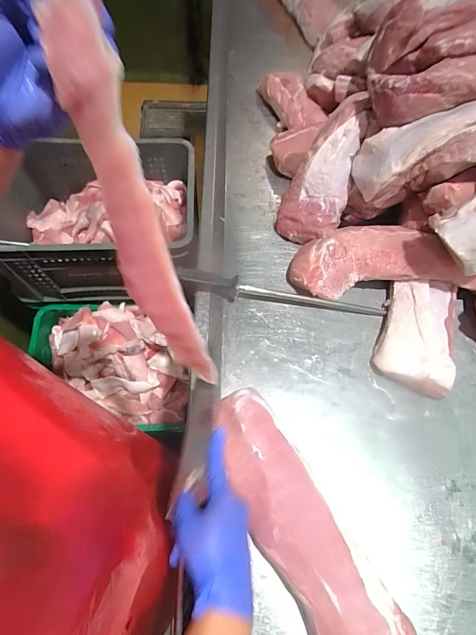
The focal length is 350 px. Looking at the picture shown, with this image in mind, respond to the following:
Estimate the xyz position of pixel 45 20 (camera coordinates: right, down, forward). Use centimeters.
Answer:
(-12.1, -18.8, 21.8)

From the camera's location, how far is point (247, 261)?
2.330ft

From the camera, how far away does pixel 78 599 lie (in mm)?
228

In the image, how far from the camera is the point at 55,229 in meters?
1.02

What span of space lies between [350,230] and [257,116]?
1.612 ft

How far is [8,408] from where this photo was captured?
8.95 inches

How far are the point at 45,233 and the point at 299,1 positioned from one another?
1.37 meters

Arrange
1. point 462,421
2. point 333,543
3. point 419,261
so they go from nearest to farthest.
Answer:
point 333,543 → point 462,421 → point 419,261

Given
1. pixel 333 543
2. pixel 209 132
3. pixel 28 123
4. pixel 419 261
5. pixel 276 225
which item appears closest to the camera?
pixel 28 123

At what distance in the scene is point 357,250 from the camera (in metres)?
0.66

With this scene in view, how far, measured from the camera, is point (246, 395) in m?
0.51

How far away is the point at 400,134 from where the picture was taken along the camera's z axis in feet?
2.11

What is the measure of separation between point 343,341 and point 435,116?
1.484 ft

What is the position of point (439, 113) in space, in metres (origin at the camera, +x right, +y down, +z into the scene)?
(0.375, -0.379, 0.643)

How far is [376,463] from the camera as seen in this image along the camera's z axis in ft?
1.80

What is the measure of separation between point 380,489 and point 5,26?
2.181 feet

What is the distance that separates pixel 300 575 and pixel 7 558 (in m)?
0.39

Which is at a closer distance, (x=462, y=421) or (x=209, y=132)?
(x=462, y=421)

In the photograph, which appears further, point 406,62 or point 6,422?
point 406,62

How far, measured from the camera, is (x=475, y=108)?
0.60 m

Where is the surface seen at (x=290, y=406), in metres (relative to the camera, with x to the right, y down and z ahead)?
(0.088, 0.151, 0.582)

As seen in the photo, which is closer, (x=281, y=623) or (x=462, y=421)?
(x=281, y=623)

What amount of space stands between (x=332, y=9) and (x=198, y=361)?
1.57 m
